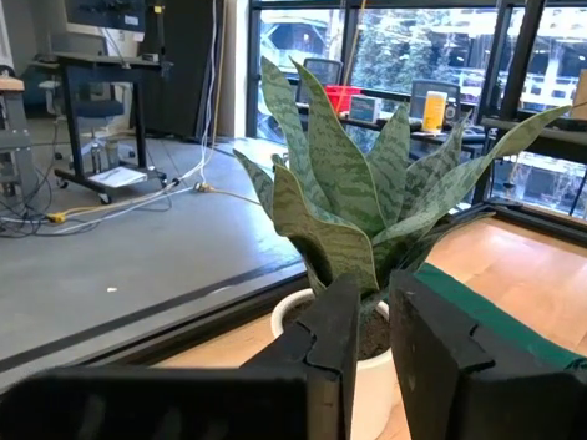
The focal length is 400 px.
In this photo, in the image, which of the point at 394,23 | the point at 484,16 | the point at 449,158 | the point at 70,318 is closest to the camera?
the point at 449,158

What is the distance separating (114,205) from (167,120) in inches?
63.14

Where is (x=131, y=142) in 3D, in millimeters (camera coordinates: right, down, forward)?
(-1461, -704, 3852)

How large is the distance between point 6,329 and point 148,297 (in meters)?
0.52

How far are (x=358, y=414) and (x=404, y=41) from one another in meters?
4.05

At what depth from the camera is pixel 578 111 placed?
1086mm

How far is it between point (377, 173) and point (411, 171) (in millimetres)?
24

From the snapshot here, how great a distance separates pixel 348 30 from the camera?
4112 mm

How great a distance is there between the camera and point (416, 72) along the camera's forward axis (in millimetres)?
3699

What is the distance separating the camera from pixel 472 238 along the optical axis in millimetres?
636

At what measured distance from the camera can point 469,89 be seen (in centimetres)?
337.1

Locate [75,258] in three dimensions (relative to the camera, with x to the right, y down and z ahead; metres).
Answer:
(-1.131, 0.203, 2.235)

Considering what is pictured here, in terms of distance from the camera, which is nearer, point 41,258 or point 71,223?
point 41,258

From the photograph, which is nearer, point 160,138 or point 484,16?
point 484,16

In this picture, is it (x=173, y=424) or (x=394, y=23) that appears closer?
(x=173, y=424)

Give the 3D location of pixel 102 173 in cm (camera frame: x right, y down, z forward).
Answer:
(-138.9, -33.9, 312.8)

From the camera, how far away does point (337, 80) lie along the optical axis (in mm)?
4209

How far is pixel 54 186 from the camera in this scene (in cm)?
323.3

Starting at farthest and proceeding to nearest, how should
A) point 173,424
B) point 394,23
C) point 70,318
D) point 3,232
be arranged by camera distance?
point 394,23, point 3,232, point 70,318, point 173,424

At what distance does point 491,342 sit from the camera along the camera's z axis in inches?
2.48

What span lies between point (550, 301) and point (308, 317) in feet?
1.67

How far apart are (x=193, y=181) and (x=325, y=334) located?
3.73 meters

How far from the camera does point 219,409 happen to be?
1.42 inches
